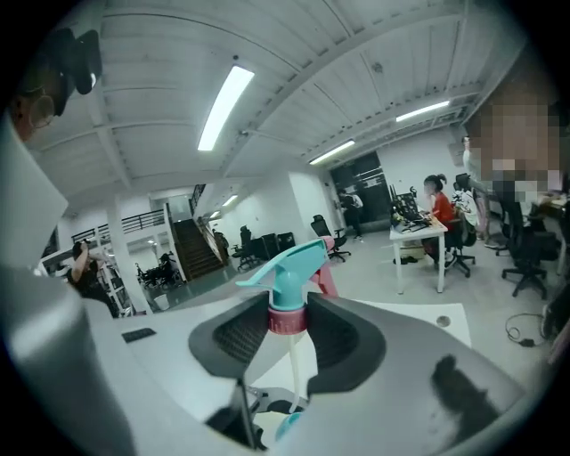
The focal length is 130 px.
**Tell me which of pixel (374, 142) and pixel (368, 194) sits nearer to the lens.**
Pixel (374, 142).

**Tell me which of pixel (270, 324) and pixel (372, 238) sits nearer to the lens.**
Pixel (270, 324).

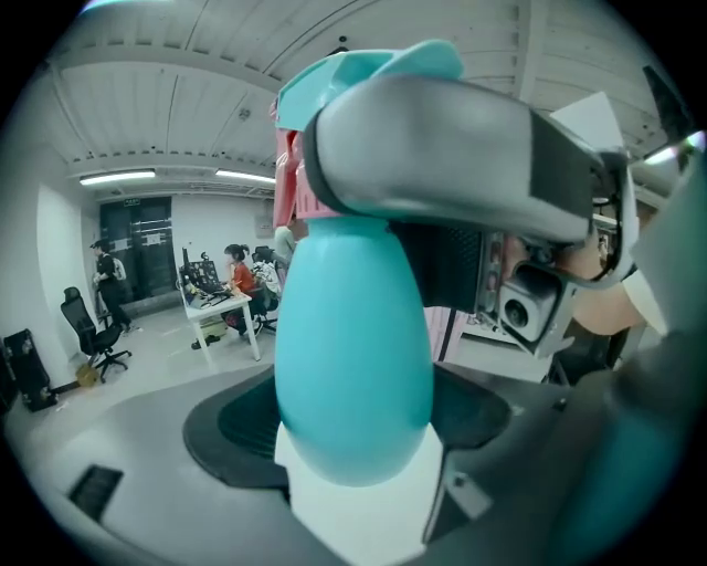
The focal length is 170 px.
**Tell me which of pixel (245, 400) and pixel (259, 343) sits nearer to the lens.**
Pixel (245, 400).

